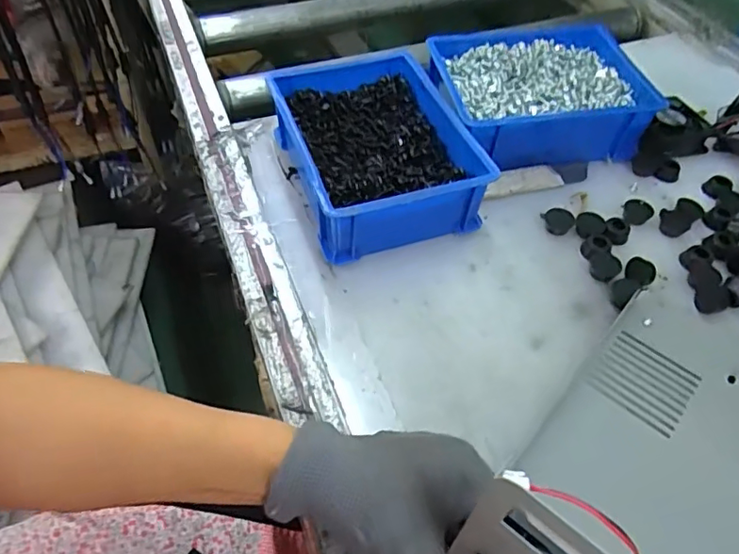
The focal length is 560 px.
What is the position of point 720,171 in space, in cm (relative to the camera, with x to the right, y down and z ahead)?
(33.3, -10.0, 53.3)

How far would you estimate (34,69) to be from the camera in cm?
109.8

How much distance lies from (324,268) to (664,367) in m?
0.26

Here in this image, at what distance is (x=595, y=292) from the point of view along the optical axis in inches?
17.58

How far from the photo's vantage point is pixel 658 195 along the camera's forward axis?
1.711 ft

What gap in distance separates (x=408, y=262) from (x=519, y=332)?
106mm

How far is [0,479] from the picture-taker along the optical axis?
294 millimetres

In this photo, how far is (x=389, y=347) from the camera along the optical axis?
1.350ft

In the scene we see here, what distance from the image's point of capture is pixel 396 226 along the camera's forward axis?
452 millimetres

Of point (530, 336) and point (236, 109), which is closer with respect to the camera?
point (530, 336)

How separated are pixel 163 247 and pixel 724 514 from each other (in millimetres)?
1252

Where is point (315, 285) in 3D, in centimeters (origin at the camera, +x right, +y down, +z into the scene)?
(-4.2, 0.6, 43.4)

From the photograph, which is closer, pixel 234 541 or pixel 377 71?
pixel 234 541

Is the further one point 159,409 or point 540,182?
point 540,182

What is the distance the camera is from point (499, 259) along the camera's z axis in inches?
18.44

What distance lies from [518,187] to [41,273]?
2.742ft

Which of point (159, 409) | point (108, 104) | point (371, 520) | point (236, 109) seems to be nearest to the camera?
point (371, 520)

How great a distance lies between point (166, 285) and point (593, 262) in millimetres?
1125

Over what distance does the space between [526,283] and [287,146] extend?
26.0 cm

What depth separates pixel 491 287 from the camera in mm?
448

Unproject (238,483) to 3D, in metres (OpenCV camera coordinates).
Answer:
(-0.068, 0.108, 0.289)

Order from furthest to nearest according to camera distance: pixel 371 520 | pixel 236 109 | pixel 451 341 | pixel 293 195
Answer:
pixel 236 109 → pixel 293 195 → pixel 451 341 → pixel 371 520

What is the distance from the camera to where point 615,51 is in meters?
0.58
